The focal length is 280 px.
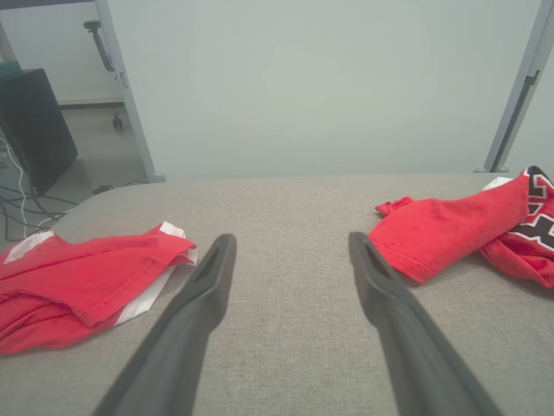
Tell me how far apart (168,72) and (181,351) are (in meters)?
0.78

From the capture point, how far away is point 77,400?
209mm

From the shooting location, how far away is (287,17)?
630mm

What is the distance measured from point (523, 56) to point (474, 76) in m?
0.12

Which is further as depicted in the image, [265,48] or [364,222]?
[265,48]

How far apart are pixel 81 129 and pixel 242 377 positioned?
2583 mm

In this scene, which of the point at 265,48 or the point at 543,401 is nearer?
the point at 543,401

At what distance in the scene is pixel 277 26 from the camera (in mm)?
641

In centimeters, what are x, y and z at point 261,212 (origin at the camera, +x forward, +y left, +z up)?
(39.7, 2.1, -0.7)

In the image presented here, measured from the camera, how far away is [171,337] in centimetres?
6.5

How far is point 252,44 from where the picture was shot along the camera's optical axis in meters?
0.66

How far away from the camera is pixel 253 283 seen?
0.28 m

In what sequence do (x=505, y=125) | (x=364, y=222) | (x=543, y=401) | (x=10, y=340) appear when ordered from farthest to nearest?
(x=505, y=125) → (x=364, y=222) → (x=10, y=340) → (x=543, y=401)

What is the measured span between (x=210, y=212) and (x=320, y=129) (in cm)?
46.6

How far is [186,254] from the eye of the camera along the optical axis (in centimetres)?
28.9

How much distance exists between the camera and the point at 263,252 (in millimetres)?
322

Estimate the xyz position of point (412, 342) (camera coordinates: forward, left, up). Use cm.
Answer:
(6.0, -3.0, -3.0)

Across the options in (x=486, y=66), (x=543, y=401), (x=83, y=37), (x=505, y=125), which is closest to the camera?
(x=543, y=401)

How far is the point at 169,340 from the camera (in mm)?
65

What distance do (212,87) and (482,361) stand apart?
2.421 ft

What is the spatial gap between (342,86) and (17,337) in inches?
28.48

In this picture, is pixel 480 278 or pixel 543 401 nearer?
pixel 543 401

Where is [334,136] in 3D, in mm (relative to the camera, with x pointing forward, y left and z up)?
(768, -157, 194)
